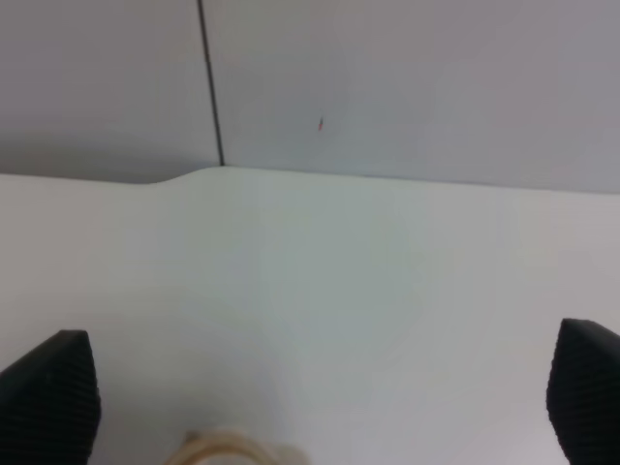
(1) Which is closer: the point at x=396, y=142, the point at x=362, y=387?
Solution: The point at x=362, y=387
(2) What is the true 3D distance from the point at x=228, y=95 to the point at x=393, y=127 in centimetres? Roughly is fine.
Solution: 11 cm
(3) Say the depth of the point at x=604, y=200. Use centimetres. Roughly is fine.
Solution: 43 cm
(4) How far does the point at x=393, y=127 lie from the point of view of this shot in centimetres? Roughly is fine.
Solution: 39 cm
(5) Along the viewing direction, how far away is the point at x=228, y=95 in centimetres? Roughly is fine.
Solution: 37 cm
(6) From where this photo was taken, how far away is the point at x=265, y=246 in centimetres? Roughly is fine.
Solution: 39 cm
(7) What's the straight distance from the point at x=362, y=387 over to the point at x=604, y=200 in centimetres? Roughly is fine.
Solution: 24 cm
